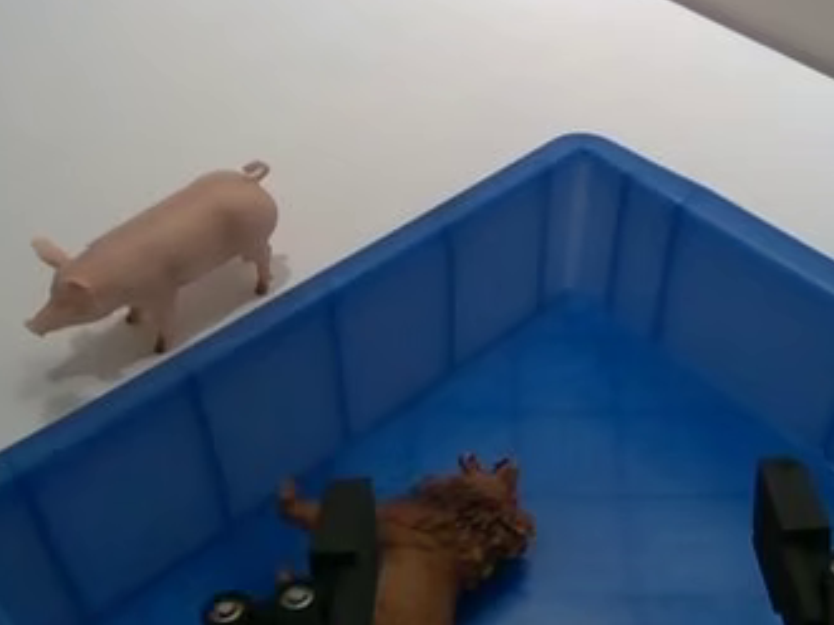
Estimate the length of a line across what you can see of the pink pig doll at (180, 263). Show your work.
True size ≈ 8.9 cm
Endpoints: (26, 323), (275, 227)
Size in the image = √((275 - 26)² + (323 - 227)²) = 267 px
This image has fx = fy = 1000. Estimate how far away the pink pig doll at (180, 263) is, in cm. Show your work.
Distance from the camera = focal length × true size / size in the image = 1000 × 8.9 / 267 = 33.3 cm
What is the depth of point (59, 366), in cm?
35.5
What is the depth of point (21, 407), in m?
0.34
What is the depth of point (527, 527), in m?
0.29
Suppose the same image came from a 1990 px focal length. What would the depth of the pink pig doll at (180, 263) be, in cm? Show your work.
Distance from the camera = focal length × true size / size in the image = 1990 × 8.9 / 267 = 66.3 cm
